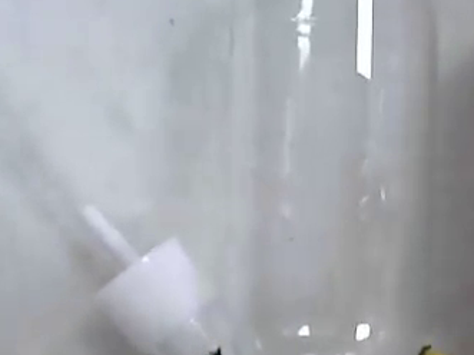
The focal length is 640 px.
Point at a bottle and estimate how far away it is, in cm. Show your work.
Position in the image: (334, 5)
Endpoints: (239, 202), (423, 204)
Size in the image = √((423 − 239)² + (204 − 202)²) = 184 px
Real size ≈ 4.7 cm
Distance from the camera = focal length × real size / size in the image = 640 × 4.7 / 184 = 16.3 cm
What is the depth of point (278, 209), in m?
0.16
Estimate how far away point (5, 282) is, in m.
0.17
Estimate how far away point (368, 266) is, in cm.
15.9
